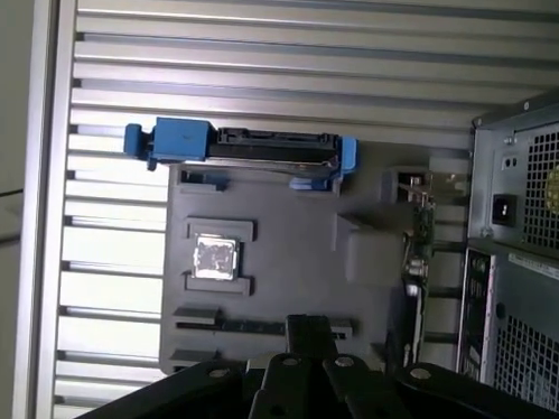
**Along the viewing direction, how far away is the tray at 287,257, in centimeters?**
37.2cm

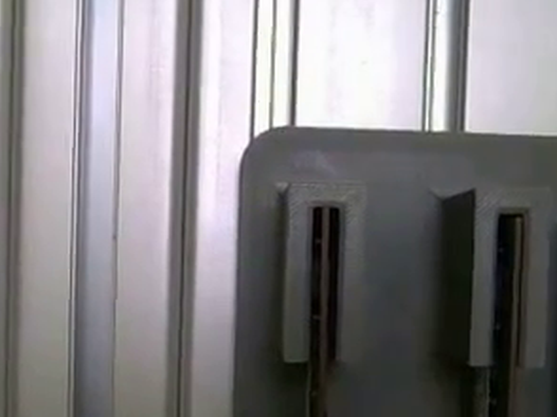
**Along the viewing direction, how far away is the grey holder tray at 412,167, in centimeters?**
16.8cm

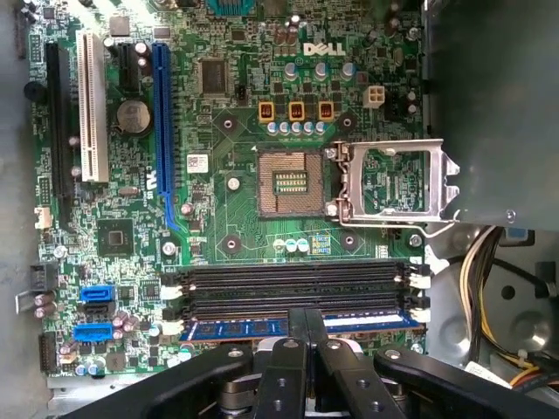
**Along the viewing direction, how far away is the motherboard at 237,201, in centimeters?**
21.8cm

